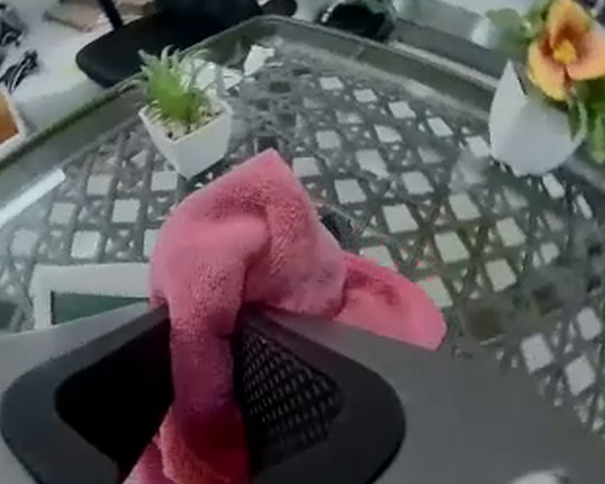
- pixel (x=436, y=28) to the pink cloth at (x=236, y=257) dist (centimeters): 160.1
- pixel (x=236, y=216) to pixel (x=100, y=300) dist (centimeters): 8.0
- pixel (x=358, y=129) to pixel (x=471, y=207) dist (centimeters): 11.8
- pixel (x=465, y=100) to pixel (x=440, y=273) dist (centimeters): 21.7
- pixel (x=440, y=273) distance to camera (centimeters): 20.8
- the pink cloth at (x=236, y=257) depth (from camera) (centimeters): 9.1
